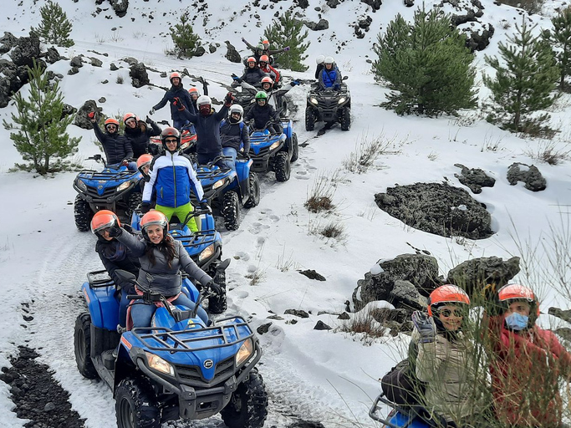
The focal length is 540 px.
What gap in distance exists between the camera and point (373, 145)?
13.6m

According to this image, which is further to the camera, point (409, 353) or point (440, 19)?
point (440, 19)

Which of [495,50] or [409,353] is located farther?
[495,50]

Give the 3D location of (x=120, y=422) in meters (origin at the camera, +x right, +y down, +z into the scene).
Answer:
(-1.29, 1.63, 4.28)

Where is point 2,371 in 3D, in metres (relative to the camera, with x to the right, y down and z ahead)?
(-2.80, 1.56, 5.43)

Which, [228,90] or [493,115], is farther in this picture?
[228,90]

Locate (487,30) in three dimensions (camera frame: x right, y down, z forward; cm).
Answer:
(1066, -967, 2841)

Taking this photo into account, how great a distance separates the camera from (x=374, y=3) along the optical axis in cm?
3179

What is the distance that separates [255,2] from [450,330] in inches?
1285

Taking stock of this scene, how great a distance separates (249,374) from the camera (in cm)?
441

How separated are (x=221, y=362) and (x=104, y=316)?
5.49ft

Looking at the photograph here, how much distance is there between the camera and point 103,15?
32483 mm

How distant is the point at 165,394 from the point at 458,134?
485 inches

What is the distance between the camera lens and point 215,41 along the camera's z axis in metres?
29.8

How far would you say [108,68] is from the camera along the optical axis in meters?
19.5

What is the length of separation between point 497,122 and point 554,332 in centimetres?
1335

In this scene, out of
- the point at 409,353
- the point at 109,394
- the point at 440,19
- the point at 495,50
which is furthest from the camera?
the point at 495,50

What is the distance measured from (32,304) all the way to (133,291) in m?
2.64

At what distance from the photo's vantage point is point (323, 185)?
11.6 m

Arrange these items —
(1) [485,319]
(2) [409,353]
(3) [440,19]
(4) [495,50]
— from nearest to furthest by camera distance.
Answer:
(1) [485,319] → (2) [409,353] → (3) [440,19] → (4) [495,50]

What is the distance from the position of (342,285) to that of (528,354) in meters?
5.10

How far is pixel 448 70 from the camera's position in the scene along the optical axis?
14793 millimetres

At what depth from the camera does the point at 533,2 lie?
3285cm
